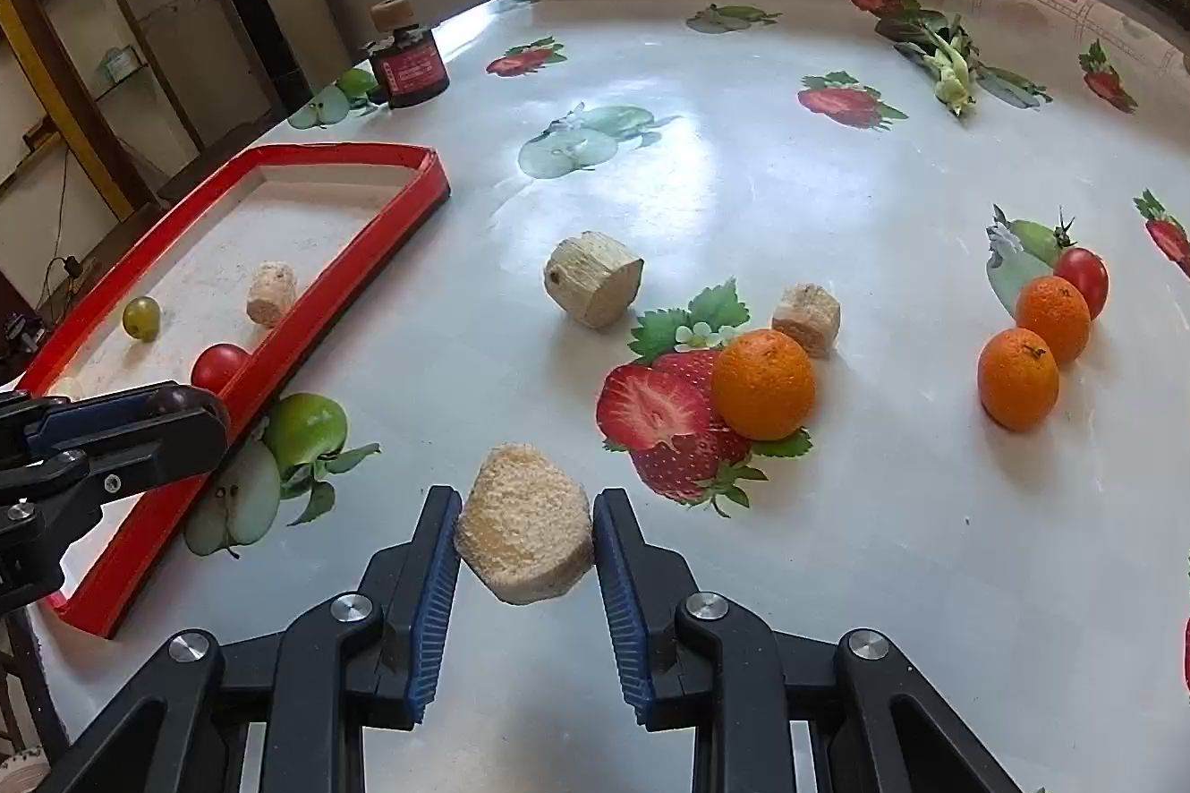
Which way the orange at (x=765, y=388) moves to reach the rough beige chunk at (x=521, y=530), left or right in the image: left.
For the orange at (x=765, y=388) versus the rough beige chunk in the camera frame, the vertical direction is up.
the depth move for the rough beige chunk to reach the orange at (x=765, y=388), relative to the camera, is farther
